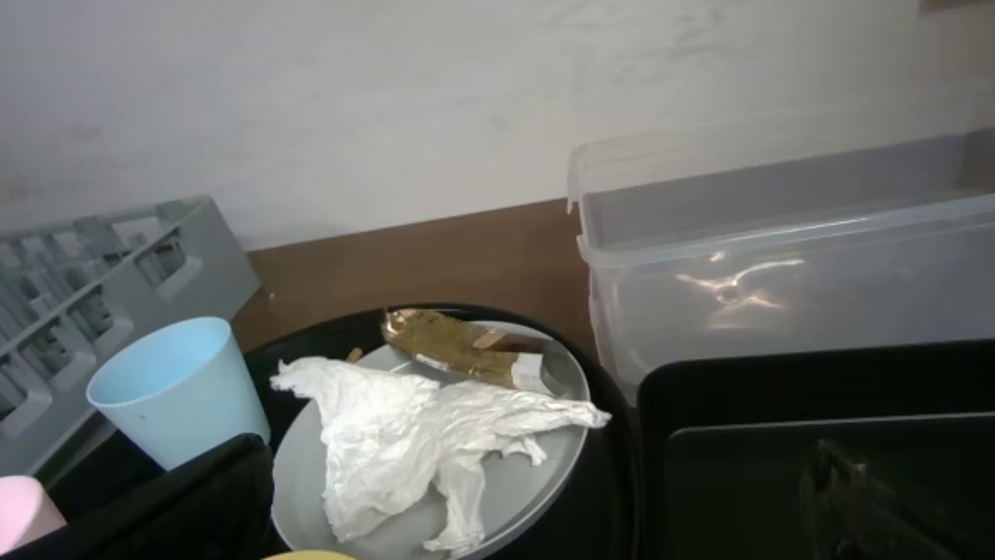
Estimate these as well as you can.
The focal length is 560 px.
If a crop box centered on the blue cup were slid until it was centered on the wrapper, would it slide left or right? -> right
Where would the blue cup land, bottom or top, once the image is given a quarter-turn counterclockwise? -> bottom
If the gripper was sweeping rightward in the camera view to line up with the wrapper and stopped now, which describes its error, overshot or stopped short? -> overshot
